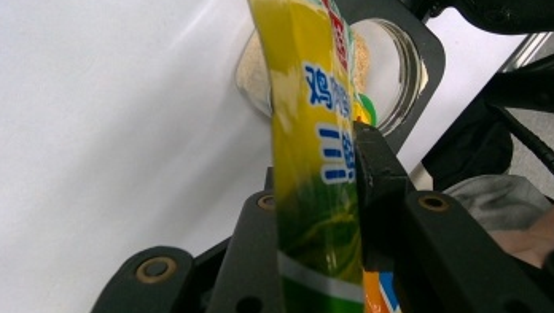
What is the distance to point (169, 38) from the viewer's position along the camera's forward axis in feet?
0.63

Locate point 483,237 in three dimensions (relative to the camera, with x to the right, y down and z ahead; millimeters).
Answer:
(39, 15, 63)

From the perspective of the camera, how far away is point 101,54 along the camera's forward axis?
0.605ft

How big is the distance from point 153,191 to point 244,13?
0.402ft

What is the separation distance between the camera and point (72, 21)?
0.17m

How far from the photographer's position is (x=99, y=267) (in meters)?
0.23

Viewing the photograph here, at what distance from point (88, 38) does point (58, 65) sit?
2.0 centimetres

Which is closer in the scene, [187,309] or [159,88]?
[187,309]

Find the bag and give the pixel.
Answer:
(309,113)

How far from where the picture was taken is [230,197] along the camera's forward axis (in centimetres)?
24.3

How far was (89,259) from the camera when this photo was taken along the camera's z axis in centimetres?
22.4

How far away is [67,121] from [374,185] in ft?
0.58

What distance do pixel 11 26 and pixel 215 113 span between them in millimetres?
106

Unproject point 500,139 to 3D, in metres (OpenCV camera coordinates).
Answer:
(0.243, -0.019, 0.359)

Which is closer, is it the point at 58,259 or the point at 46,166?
the point at 46,166

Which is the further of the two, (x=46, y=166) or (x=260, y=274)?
(x=46, y=166)

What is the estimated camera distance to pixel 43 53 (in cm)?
17.6

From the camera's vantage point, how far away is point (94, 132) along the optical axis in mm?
197
